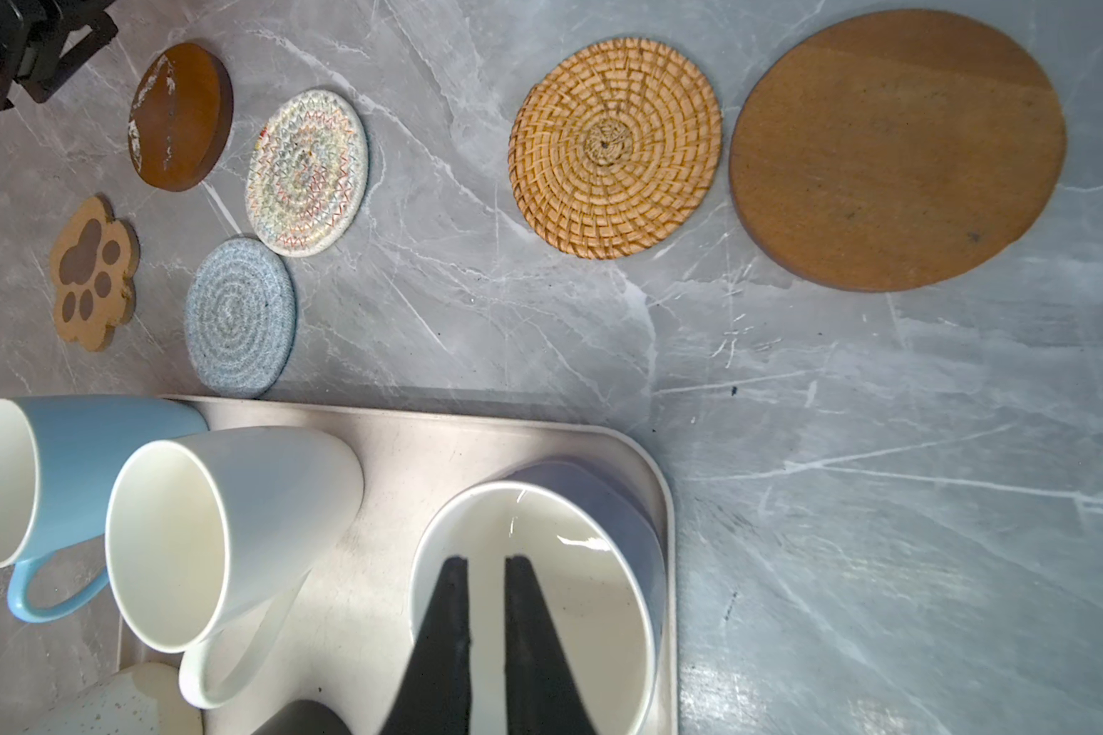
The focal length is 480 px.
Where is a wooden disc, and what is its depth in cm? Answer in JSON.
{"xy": [898, 155], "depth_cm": 19.4}
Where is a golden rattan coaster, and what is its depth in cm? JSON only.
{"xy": [617, 140], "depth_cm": 24.4}
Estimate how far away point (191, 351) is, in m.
0.35
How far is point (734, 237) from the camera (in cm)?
22.5
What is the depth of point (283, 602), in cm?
25.5
